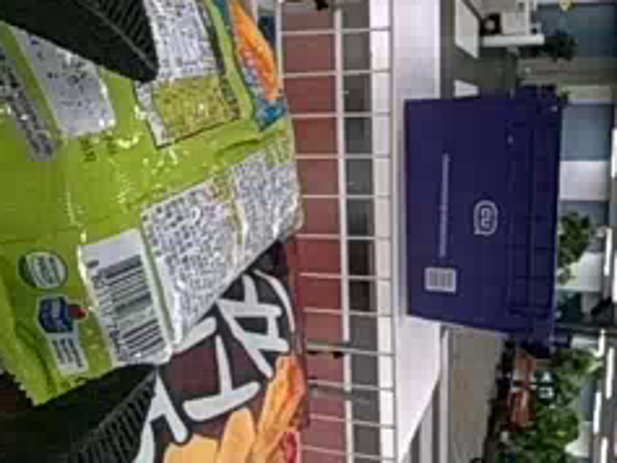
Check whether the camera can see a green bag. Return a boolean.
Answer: true
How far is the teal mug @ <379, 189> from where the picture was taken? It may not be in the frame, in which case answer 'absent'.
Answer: absent
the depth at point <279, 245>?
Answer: about 333 mm
